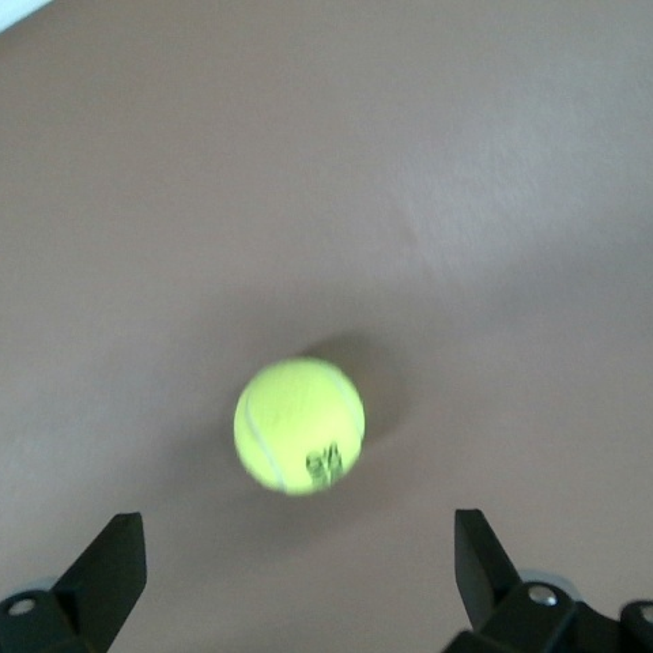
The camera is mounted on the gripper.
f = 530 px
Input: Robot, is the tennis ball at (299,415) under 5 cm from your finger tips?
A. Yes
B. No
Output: B.
